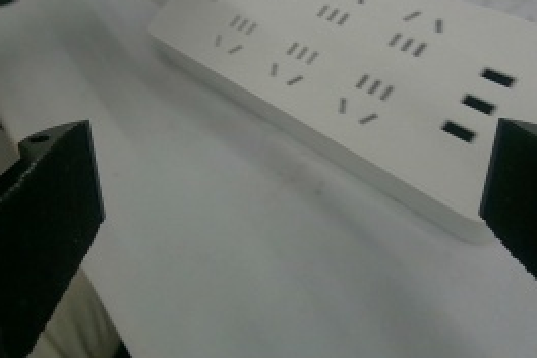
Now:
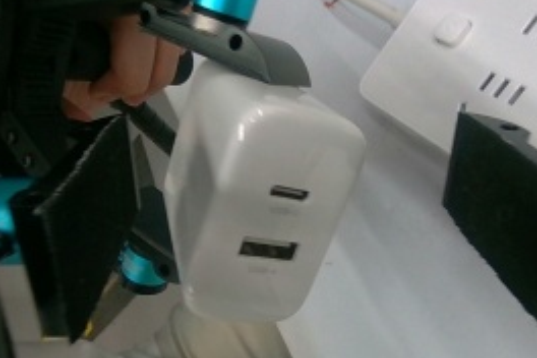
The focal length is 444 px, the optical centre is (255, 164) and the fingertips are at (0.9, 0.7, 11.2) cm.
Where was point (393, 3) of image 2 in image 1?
out of view
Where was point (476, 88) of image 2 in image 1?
[227, 25]
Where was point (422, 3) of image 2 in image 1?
out of view
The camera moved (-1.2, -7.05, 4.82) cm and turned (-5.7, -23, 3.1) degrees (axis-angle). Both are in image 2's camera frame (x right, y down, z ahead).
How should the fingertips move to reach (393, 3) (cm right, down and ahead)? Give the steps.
In image 1: out of view, so can't triangulate
Depth by eye: about 25.1 cm
Right of the camera = (x - centre x) * depth / focal length = (393 - 255) * 25.1 / 444 = 7.8 cm
Down from the camera = (y - centre y) * depth / focal length = (3 - 164) * 25.1 / 444 = -9.1 cm
Offset = (right, down, depth) - fingertips = (7.8, -9.1, 25.1) - (0.9, 0.7, 11.2) = (6.9, -9.8, 13.9) cm
Is that point where the fingertips would close? no
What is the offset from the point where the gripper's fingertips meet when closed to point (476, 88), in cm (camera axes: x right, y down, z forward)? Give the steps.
In image 1: (227, 25)
Lens distortion: small
With the camera's turn undone = (227, 25) rotated by (5.7, 23, -3.1) degrees = (404, -38)
Parallax in y = -38 - 88 = -126 px
Pixels from centre = -38 - 164 = -202 px
Depth = (focal length * move down - pixels from centre * move ahead) / parallax = (444 * (-7.05) - (-202) * 4.82) / (-126) = (-3130.2 - (-973.64)) / (-126) = -2156.56 / (-126) = 17.1 cm
Right of the camera = (x - centre x) * depth / focal length = (476 - 255) * 17.1 / 444 = 8.5 cm
Down from the camera = (y - centre y) * depth / focal length = (88 - 164) * 17.1 / 444 = -2.9 cm
Offset = (right, down, depth) - fingertips = (8.5, -2.9, 17.1) - (0.9, 0.7, 11.2) = (7.6, -3.6, 5.9) cm
Is that point where the fingertips would close? no
